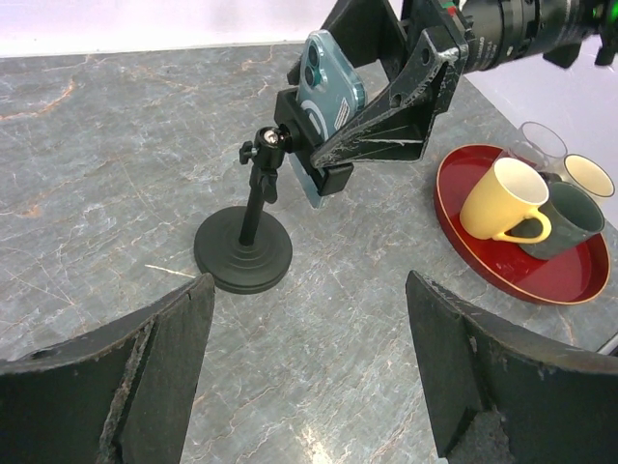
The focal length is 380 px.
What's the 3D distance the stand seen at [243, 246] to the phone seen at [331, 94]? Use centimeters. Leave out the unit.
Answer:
22
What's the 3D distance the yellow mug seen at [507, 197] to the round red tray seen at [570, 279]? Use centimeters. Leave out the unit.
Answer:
21
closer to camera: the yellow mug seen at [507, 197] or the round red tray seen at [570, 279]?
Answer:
yellow mug
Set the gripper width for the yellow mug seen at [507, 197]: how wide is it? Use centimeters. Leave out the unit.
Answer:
9
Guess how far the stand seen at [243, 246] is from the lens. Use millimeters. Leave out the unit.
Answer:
427
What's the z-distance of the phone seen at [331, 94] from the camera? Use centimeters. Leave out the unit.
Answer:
27
